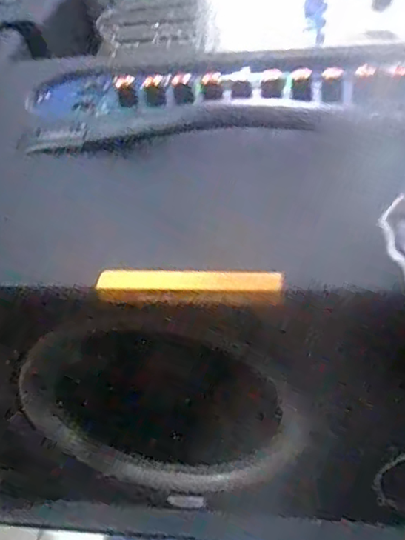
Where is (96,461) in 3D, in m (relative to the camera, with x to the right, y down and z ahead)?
(-0.074, 0.135, 0.422)

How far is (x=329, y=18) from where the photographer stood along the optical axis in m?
1.57

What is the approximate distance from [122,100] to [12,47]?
1099mm

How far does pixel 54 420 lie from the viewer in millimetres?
413

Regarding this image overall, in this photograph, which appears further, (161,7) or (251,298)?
(161,7)

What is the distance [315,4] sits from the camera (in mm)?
1589

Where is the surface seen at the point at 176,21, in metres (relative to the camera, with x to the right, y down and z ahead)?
(-0.064, -0.630, 1.457)

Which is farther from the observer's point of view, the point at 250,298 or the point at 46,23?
the point at 46,23

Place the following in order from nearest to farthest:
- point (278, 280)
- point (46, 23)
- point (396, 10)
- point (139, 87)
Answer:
point (278, 280), point (139, 87), point (46, 23), point (396, 10)

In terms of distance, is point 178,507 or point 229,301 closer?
point 229,301

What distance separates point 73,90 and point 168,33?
1.14m

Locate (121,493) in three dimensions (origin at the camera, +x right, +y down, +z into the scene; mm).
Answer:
(-59, 162, 432)

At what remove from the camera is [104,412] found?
0.41 meters

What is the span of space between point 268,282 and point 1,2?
1461mm

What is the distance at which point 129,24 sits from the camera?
145.5cm

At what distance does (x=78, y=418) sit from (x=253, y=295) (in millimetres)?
213

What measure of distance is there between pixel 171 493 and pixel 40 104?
29.5 cm

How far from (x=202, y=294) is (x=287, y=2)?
81.20 inches

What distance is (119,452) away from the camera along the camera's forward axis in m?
0.42

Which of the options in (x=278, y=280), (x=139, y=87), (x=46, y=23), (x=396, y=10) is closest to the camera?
(x=278, y=280)

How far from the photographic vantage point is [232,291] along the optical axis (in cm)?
25.0

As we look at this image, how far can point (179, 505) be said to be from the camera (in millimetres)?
421

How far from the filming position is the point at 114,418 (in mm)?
413
